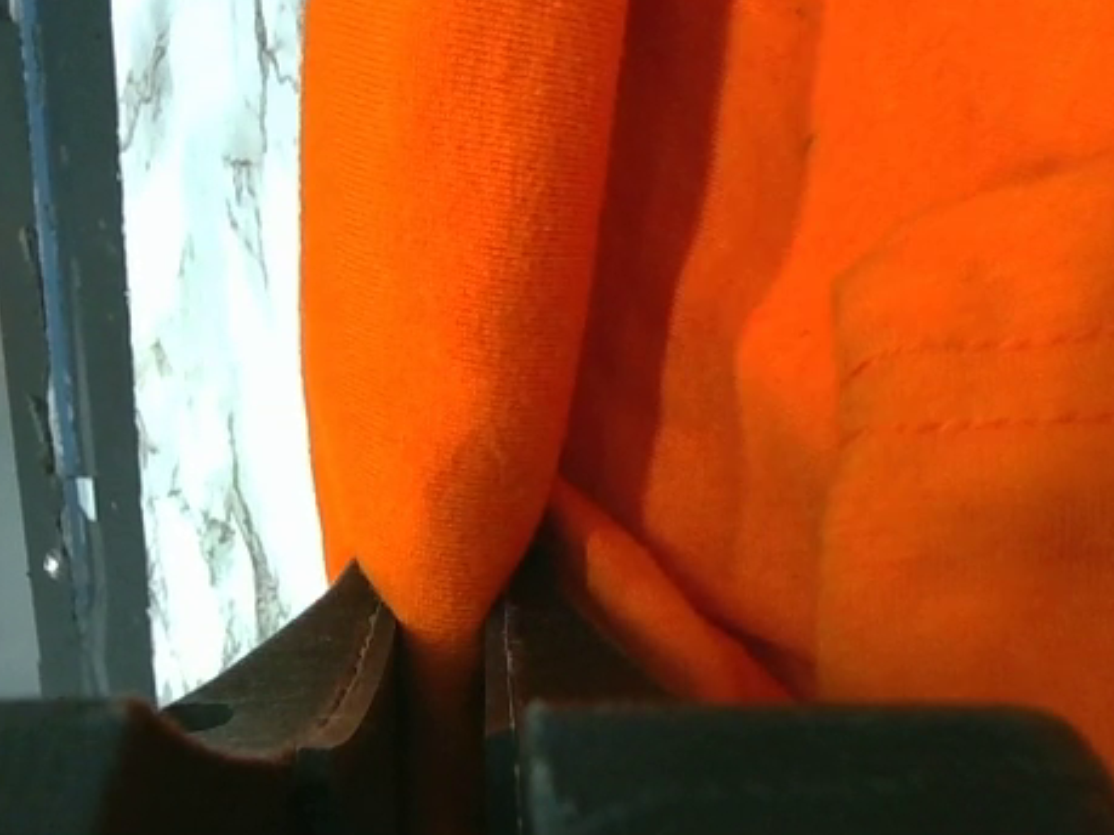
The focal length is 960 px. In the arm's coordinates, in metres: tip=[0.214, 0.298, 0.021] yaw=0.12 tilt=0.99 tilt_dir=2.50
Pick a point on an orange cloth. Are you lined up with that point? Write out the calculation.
Orange cloth: pixel (469, 307)
Spot straight below the gripper: (512, 517)
Offset right in the picture ≈ 0.032 m (as if seen from straight overhead; perspective puts the point's pixel left of the landing spot)
Offset up in the picture ≈ 0.042 m
Picture right, in the arm's axes = (cos(yaw), sin(yaw)) = (cos(0.12), sin(0.12)) = (0.993, 0.120)
Picture up, in the arm's axes = (-sin(yaw), cos(yaw)) = (-0.120, 0.993)
Move = offset right × picture right + offset up × picture up = 0.032 × (0.993, 0.120) + 0.042 × (-0.120, 0.993) = (0.027, 0.046) m
Target = tip + move = (0.214, 0.298) + (0.027, 0.046) = (0.241, 0.344) m
Distance to move = √(0.027² + 0.046²) = 0.053 m
Lined up (within 0.02 m)? 0.053 ≥ 0.02, so no
